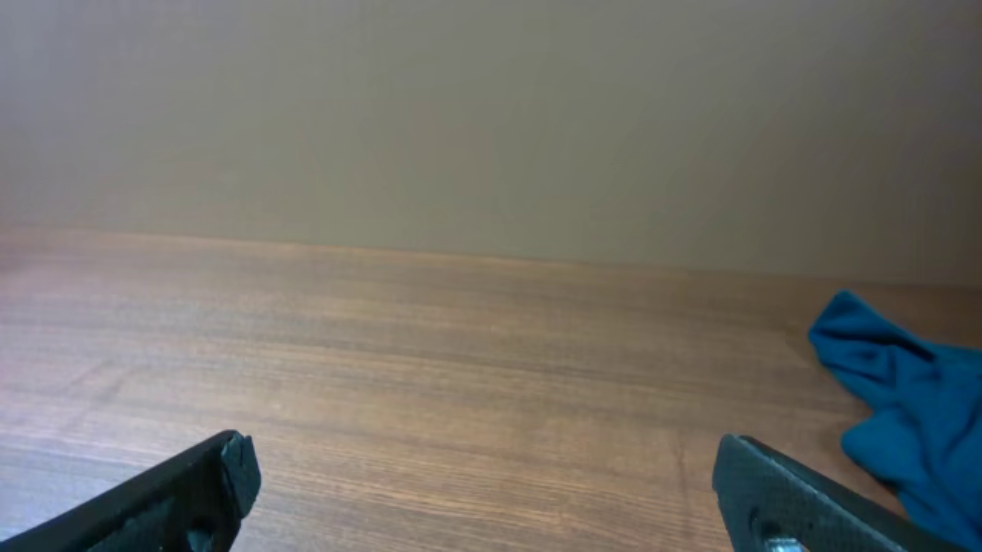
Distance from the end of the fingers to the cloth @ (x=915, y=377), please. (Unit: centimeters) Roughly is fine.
42 centimeters
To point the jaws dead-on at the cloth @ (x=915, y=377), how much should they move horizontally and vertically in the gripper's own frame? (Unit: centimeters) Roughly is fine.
right: 32 centimeters, down: 15 centimeters
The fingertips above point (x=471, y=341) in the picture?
no
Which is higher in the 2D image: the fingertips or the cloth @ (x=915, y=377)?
the cloth @ (x=915, y=377)
